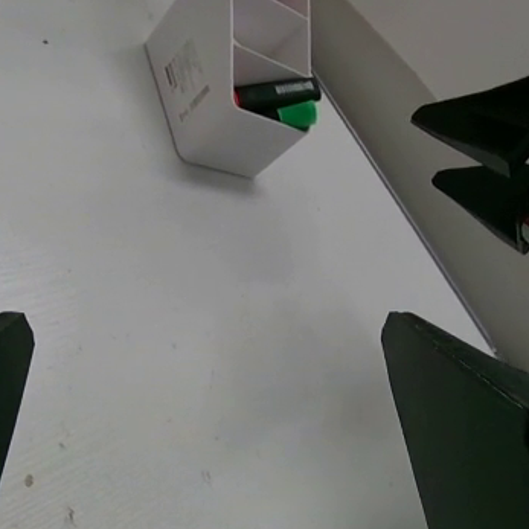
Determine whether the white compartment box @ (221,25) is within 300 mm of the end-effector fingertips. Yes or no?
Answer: no
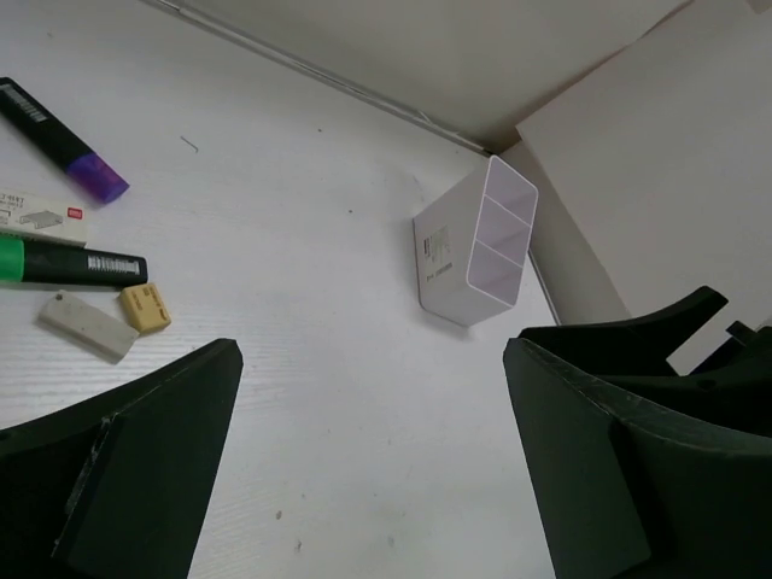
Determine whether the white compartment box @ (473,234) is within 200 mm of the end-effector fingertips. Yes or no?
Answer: no
